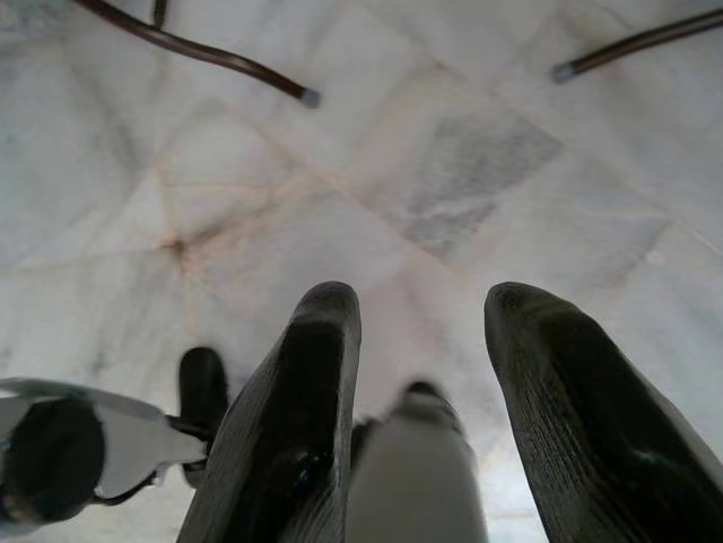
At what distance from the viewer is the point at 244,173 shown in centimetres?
70.7

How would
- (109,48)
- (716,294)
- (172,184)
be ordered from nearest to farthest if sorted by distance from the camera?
(716,294) < (172,184) < (109,48)

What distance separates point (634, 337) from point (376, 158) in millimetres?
440

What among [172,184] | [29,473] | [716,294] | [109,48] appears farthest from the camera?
[109,48]

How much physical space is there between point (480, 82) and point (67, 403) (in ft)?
2.145

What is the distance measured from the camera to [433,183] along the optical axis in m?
0.673

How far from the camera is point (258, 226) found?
2.279ft

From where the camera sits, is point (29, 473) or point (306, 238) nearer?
point (29, 473)

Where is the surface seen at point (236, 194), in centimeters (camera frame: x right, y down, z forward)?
(-19.3, -11.8, 70.5)

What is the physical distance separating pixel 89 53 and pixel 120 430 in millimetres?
756

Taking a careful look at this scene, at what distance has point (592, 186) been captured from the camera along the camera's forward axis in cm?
64.4

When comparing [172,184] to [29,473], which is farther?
[172,184]

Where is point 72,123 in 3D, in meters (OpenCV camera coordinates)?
(-0.516, -0.262, 0.807)

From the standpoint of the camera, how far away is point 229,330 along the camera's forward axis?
68.1 centimetres

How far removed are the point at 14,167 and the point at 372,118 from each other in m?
0.651

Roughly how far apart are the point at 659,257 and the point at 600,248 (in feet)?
0.256

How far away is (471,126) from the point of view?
67.7 centimetres

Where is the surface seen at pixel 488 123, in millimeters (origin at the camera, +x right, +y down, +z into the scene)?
(190, -218, 674)

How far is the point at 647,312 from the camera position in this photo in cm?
61.6

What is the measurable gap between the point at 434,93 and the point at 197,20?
0.435 meters

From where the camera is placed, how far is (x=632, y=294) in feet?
2.038

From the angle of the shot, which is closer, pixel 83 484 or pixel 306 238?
pixel 83 484

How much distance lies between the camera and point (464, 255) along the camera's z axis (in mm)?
656
